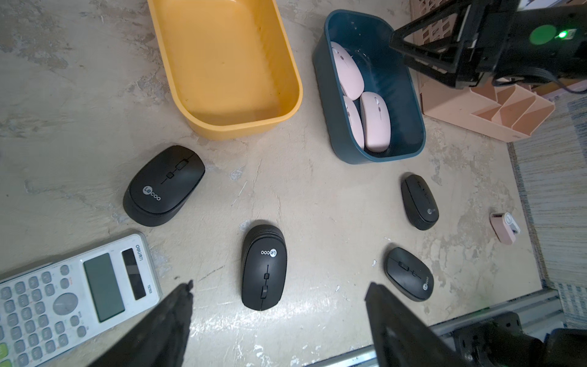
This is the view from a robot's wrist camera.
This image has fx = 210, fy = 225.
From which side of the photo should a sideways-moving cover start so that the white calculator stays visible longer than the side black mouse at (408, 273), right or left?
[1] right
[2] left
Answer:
[1]
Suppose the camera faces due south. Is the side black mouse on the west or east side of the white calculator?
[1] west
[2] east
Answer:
[1]
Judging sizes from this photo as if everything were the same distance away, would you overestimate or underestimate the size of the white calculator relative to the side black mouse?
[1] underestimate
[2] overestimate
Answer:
[2]
